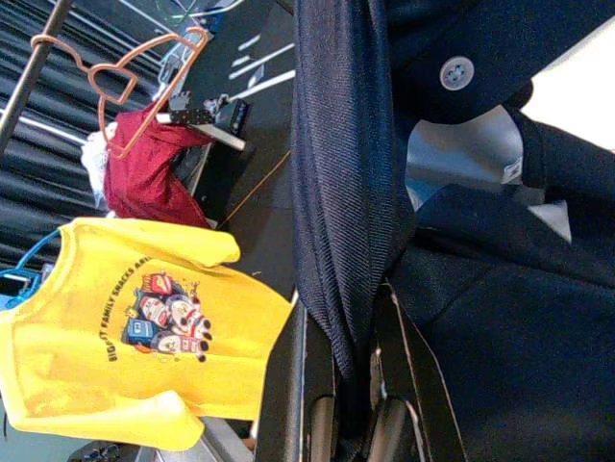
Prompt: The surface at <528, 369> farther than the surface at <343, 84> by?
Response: around 2.0 centimeters

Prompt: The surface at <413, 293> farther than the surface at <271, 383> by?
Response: around 3.6 centimeters

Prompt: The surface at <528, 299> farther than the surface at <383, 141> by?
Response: around 2.9 centimeters

